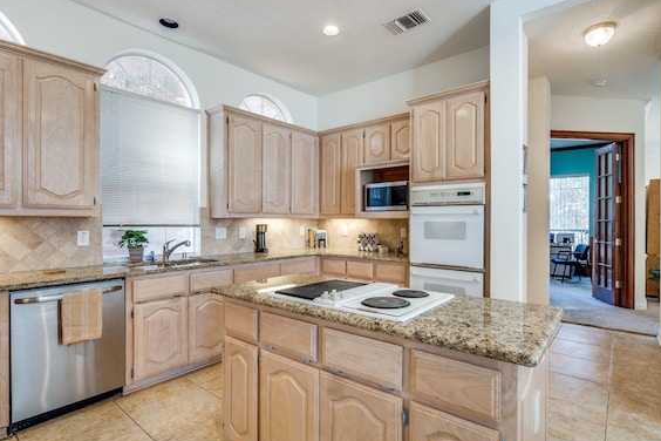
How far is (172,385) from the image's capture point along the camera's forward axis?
2.91 metres

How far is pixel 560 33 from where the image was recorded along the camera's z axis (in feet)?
10.1

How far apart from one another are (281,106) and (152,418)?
3.73m

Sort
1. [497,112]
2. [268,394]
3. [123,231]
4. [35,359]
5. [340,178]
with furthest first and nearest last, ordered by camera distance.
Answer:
[340,178] > [123,231] > [497,112] > [35,359] > [268,394]

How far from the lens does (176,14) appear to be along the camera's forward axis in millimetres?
3099

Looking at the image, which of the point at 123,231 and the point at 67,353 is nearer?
the point at 67,353

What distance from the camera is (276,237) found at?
14.9 ft

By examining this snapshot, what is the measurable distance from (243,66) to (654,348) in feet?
17.5

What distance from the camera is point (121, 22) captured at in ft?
10.7

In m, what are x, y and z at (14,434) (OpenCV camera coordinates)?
(-1.97, 1.34, 2.28)

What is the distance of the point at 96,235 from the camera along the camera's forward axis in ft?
10.1

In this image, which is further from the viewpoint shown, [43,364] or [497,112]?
[497,112]

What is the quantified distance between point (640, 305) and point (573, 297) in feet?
3.02

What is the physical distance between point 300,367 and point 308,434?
28cm

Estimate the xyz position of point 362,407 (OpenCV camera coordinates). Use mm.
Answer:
(129, 729, 1357)

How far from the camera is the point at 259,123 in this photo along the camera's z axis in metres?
3.97

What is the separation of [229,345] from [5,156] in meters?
2.02

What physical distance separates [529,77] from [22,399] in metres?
5.59

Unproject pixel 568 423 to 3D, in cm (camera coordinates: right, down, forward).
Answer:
(157, 133, 221)

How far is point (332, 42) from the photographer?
3556 mm

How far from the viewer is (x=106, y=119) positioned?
314cm

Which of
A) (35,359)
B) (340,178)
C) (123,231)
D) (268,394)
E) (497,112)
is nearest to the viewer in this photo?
(268,394)
